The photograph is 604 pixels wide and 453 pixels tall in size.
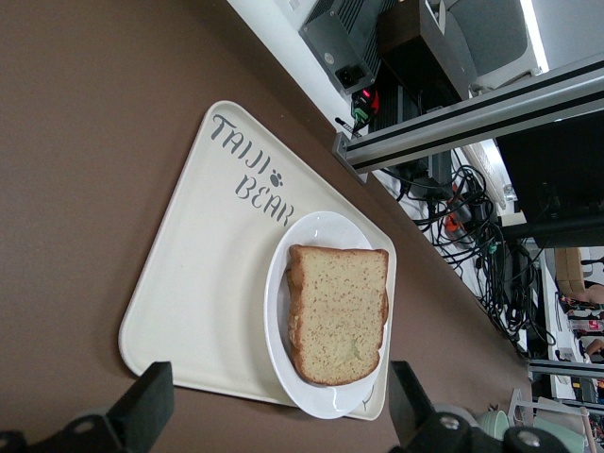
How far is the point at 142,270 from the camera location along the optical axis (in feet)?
0.925

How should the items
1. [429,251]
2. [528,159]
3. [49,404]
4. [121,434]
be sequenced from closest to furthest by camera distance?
1. [121,434]
2. [49,404]
3. [429,251]
4. [528,159]

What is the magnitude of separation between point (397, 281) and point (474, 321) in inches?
16.26

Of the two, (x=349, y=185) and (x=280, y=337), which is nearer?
(x=280, y=337)

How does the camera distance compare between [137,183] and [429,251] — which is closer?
[137,183]

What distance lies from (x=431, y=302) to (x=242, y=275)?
1.561ft

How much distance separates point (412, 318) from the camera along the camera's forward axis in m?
0.635

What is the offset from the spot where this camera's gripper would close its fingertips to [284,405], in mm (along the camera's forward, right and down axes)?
(207, -11, 116)

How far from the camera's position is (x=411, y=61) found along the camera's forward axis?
22.32 inches

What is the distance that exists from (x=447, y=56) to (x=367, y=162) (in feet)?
0.854

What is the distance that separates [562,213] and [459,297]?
16.53 inches

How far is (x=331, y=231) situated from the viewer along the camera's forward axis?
0.446 metres

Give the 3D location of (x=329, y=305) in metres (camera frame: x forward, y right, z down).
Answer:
(0.382, 0.026, 0.078)

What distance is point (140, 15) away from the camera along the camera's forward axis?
1.027 feet

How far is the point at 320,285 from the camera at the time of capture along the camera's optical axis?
0.378 meters

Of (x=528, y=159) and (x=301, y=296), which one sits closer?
(x=301, y=296)

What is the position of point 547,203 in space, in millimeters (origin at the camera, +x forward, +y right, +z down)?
(962, 644, -73)

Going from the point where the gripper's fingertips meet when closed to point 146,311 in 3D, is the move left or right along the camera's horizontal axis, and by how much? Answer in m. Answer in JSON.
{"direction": "left", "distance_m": 0.110}

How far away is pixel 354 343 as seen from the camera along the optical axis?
1.292 ft

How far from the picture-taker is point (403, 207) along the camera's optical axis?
0.680 m

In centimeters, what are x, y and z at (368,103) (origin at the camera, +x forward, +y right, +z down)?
(61.2, 10.6, -21.4)

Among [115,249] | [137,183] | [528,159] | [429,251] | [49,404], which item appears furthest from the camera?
[528,159]

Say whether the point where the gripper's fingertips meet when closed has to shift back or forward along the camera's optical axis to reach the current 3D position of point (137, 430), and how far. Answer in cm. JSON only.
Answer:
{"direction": "back", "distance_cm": 4.6}

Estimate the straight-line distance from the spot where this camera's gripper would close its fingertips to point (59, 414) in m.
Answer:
0.166

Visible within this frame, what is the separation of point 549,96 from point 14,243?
476 mm

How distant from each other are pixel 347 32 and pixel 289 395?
46.0 cm

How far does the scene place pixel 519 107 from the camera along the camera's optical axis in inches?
15.35
